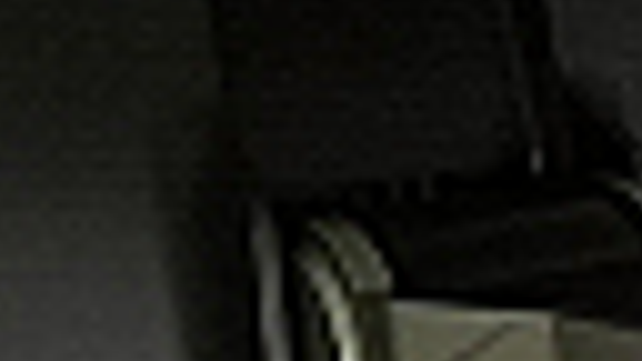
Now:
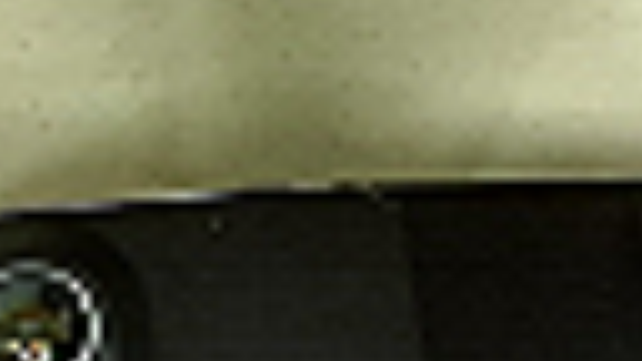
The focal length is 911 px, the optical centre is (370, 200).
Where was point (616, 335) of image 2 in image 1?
out of view
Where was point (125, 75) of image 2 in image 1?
out of view
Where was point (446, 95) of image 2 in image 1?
out of view
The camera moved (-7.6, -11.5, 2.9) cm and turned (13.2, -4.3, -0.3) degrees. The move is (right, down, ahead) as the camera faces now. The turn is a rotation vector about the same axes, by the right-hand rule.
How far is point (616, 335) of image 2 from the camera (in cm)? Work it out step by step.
In image 1: out of view, so can't triangulate
Depth ≈ 50.9 cm
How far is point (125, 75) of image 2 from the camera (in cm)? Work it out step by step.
In image 1: out of view, so can't triangulate
Depth ≈ 70.8 cm
